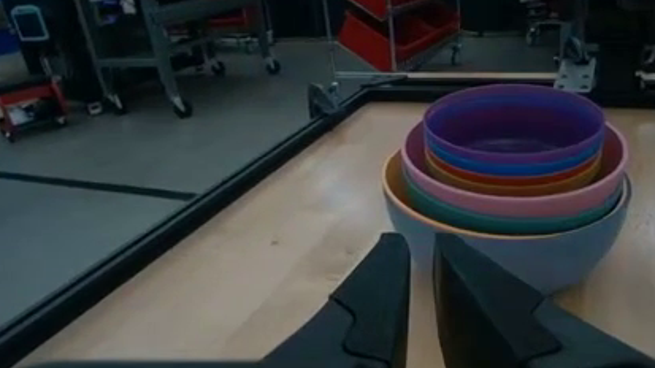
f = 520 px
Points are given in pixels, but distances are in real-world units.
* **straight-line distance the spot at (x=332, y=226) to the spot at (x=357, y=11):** 2.942 meters.
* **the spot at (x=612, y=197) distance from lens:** 0.293 meters.
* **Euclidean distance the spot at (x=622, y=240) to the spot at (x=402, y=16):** 3.013 meters.
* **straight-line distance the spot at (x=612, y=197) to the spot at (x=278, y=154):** 0.409 meters.
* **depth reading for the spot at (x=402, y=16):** 3.178 meters.
